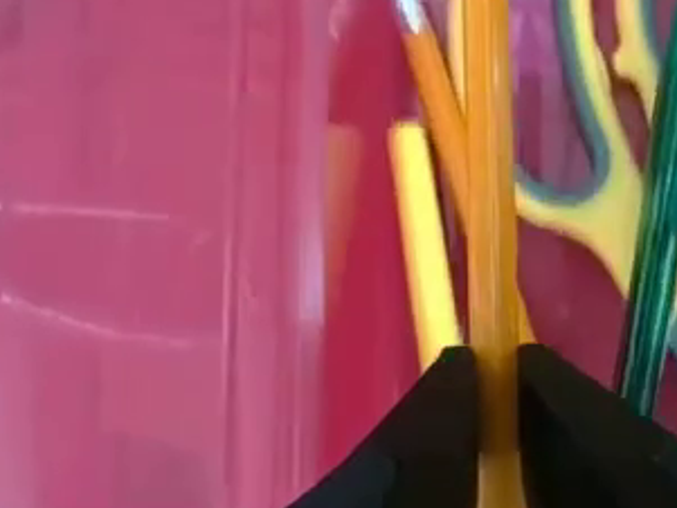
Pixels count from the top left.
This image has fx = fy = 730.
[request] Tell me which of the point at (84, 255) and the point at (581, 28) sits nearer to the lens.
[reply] the point at (581, 28)
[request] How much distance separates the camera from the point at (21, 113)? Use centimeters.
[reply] 19.9 cm
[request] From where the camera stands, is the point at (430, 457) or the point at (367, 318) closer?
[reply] the point at (430, 457)
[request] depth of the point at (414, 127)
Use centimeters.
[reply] 16.2 cm
